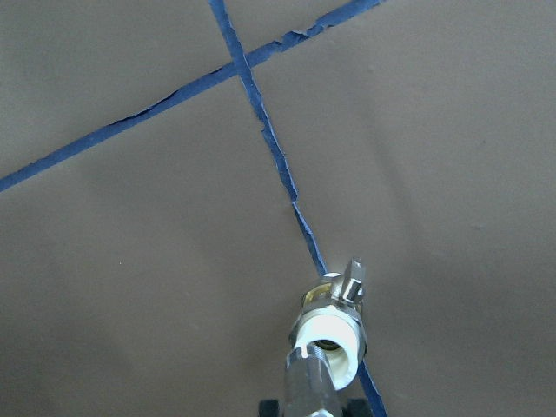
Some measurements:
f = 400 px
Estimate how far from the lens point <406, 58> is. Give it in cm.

~26.3 cm

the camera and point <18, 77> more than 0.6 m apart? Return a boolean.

false

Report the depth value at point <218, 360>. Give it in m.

~0.322 m

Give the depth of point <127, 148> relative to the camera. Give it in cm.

~31.4 cm

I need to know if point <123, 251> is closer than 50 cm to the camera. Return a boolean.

true

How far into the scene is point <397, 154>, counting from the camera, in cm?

~27.2 cm

